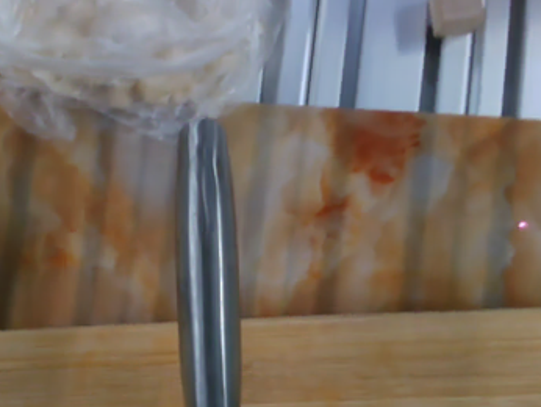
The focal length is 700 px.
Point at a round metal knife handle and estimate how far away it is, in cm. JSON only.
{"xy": [205, 201], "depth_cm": 15.6}
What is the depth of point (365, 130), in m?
0.36
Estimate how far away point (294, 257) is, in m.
0.35
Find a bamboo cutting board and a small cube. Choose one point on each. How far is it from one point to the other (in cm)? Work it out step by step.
Bamboo cutting board: at (469, 387), depth ≈ 32.7 cm
Small cube: at (455, 3), depth ≈ 34.1 cm
Gap across the image ≈ 18.2 cm
Depth gap = 34.1 − 32.7 = 1.4 cm
Distance = √(gap across the image² + depth gap²) = √(18.2² + 1.4²) = 18.3 cm
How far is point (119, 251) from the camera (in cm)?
35.8
